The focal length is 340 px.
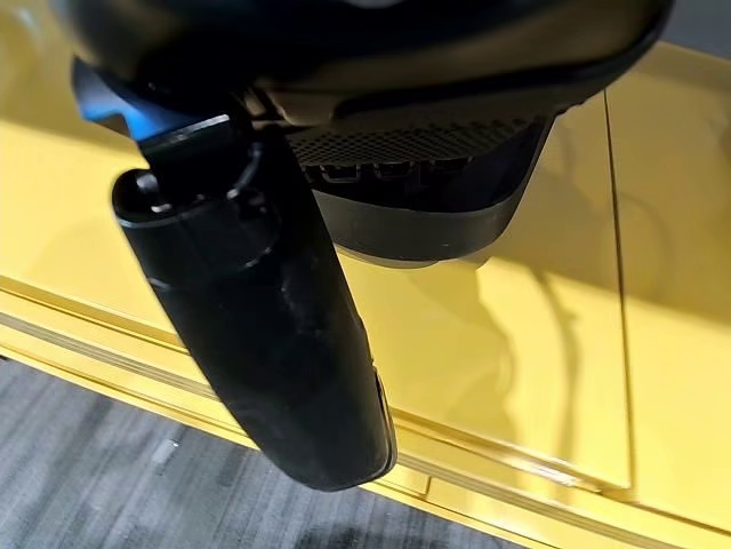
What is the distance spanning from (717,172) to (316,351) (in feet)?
1.128

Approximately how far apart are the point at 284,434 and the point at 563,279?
177 millimetres

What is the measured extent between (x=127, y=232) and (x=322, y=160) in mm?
40

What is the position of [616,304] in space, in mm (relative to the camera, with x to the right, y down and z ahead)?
(136, 10, 188)

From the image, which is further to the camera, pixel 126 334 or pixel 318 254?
pixel 126 334

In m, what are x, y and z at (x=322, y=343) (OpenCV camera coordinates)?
(-0.009, 0.012, 0.072)

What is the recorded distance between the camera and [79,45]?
0.047m

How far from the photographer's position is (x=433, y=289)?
7.26 inches

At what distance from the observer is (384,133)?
0.197 feet

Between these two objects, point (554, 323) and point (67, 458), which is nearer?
point (554, 323)

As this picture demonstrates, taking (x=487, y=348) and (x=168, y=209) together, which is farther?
(x=487, y=348)

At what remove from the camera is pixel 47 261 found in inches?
7.20

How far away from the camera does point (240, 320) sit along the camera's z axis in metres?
0.063

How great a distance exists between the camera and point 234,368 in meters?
0.068

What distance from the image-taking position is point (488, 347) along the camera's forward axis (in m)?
0.169

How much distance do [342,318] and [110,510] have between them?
79.8 cm

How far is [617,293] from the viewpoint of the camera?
7.55 inches

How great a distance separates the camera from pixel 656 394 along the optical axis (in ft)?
0.536

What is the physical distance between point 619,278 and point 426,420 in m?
0.142

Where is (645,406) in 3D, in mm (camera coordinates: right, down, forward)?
(130, 56, 160)

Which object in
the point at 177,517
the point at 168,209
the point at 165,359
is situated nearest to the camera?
the point at 168,209

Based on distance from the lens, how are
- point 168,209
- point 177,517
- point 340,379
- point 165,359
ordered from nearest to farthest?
point 168,209 < point 340,379 < point 165,359 < point 177,517

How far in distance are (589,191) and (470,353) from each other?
0.518 ft
